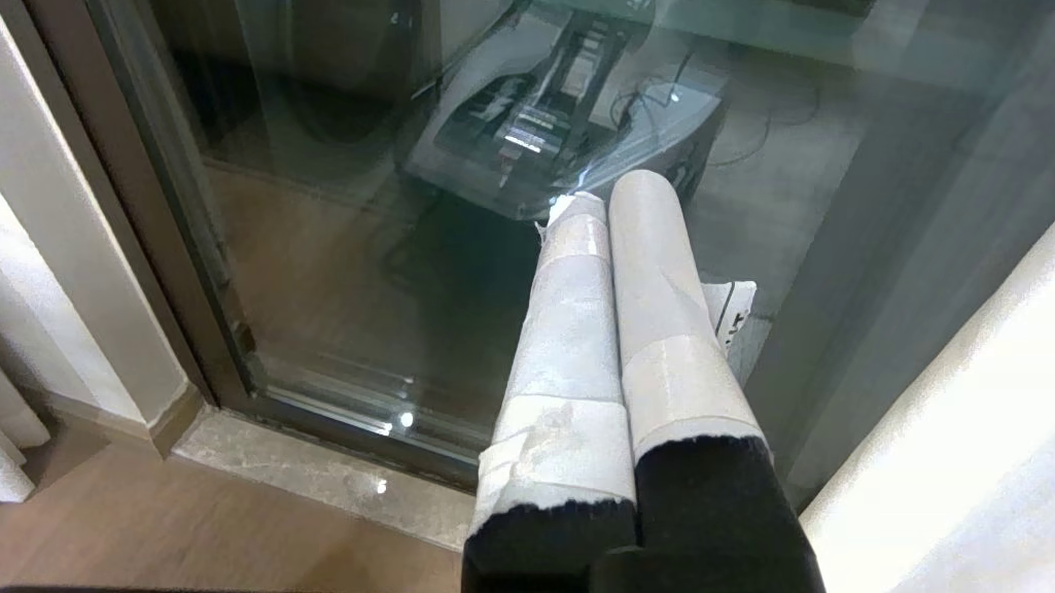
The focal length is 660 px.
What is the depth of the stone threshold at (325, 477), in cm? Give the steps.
Physical size ≈ 7.2 cm
Endpoints: (318, 500), (334, 451)
Size in pixels = sqrt((334 - 318)^2 + (500 - 451)^2) = 52 px
Depth = focal length * physical size / size in pixels = 660 * 7.2 / 52 = 91.4 cm
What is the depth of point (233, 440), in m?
1.016
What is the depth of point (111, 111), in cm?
67.6
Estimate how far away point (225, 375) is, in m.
0.990
